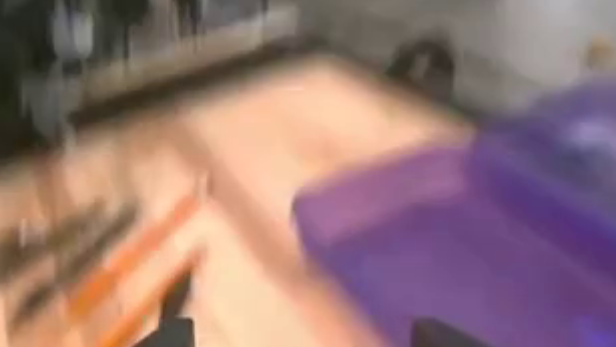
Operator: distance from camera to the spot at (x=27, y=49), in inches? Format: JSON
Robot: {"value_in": 25.9}
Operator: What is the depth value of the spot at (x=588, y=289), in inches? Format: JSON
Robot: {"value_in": 14.9}
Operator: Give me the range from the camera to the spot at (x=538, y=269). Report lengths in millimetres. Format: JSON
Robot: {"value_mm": 399}
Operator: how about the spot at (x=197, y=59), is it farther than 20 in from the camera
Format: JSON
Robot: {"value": true}
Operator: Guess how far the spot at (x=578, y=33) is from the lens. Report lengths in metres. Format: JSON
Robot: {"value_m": 2.981}
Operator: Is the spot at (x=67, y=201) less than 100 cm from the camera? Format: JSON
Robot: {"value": true}
